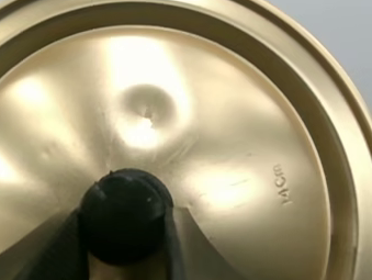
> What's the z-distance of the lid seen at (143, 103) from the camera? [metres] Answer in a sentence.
The camera's distance to the lid seen at (143, 103) comes out to 0.158 metres.
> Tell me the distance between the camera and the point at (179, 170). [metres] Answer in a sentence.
The point at (179, 170) lies at roughly 0.156 metres from the camera.
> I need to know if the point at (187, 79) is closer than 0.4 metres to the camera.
Yes.
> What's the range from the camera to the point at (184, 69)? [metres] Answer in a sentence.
Relative to the camera, the point at (184, 69) sits at a depth of 0.161 metres.
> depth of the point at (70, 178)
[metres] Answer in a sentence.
From the lens, the point at (70, 178) is about 0.153 metres away.
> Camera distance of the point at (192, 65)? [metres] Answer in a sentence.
The distance between the lens and the point at (192, 65) is 0.162 metres.
